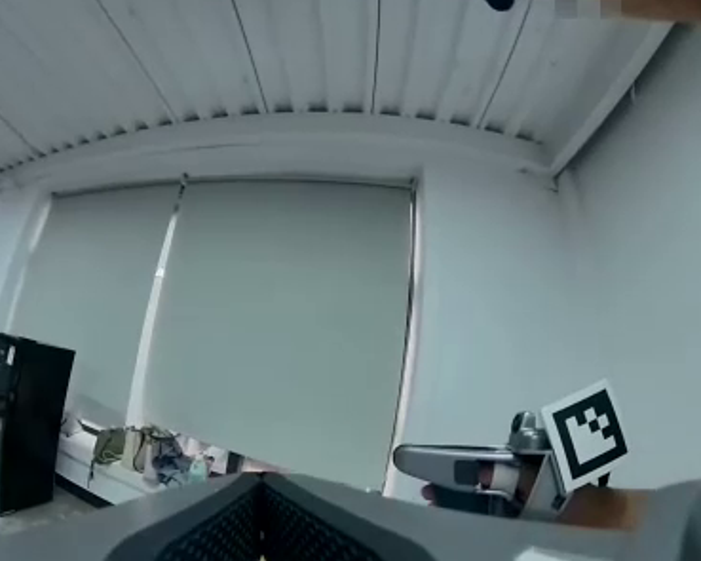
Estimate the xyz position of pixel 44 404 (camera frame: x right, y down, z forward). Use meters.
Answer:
(-1.708, 0.667, 0.920)

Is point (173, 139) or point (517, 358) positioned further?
point (173, 139)

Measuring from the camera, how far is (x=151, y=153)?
1.908 metres

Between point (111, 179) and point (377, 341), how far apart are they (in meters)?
2.730

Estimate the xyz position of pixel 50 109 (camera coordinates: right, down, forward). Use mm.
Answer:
(-2361, -1672, 1459)

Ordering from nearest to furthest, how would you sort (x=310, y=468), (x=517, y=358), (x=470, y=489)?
(x=470, y=489), (x=310, y=468), (x=517, y=358)

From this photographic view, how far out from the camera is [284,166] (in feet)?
6.857

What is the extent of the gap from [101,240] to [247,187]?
1412mm

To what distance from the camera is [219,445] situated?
4.733ft

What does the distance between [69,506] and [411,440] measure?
7.207ft

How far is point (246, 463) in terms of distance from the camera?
1552 mm

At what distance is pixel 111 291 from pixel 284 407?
1.679 metres

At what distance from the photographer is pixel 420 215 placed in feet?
6.427

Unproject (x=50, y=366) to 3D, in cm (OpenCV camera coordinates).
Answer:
(-168.2, 43.9, 99.7)

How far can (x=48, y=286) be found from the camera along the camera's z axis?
1.723m

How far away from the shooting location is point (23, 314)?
5.230ft

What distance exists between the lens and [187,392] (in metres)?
1.542

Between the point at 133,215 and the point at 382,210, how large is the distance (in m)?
2.031

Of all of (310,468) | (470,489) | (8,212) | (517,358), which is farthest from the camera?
(8,212)

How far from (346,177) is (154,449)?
2205 mm

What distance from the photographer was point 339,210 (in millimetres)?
2041

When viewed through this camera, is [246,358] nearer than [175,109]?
Yes
